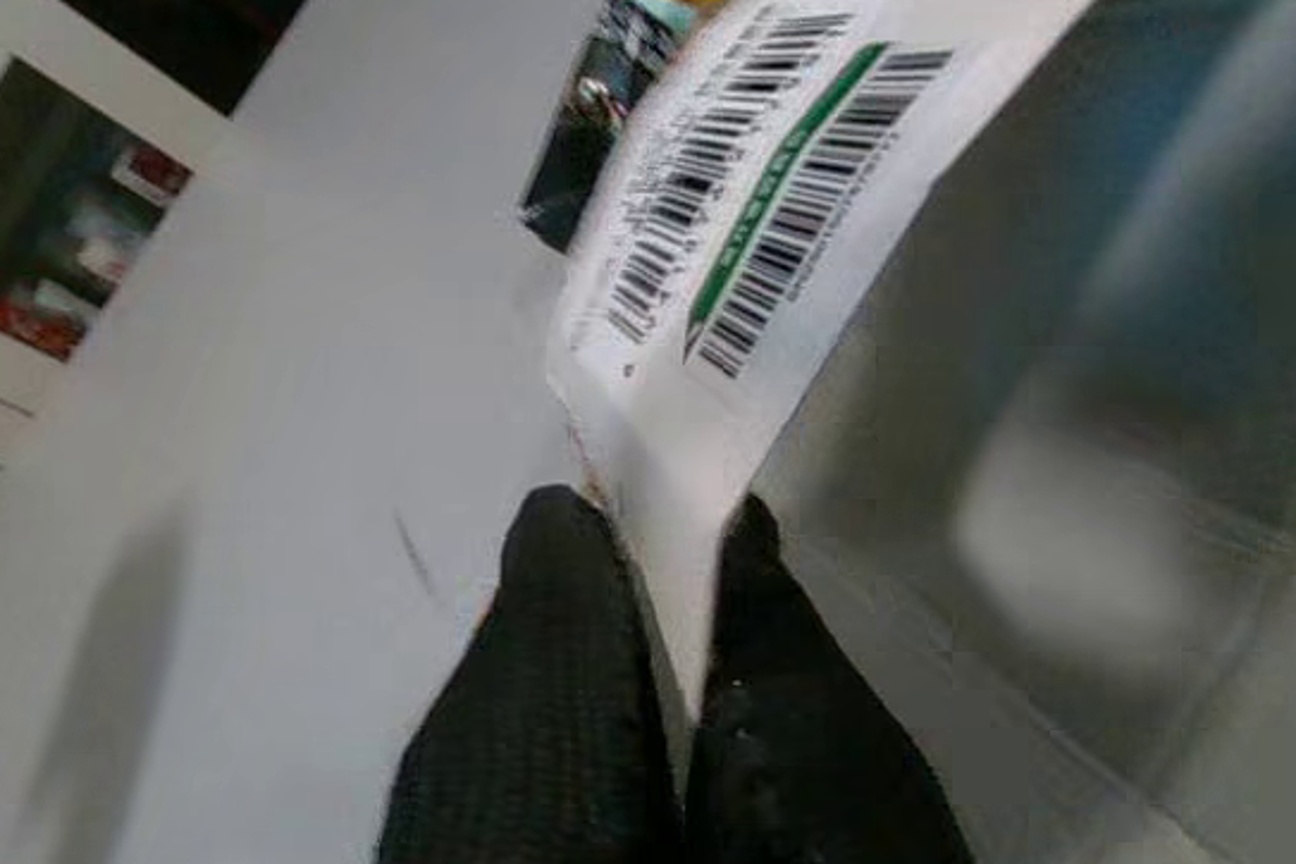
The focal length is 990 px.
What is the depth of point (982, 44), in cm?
7.0
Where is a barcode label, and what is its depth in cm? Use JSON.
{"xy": [817, 175], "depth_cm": 7.9}
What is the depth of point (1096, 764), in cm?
8.6
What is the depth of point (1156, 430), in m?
0.097
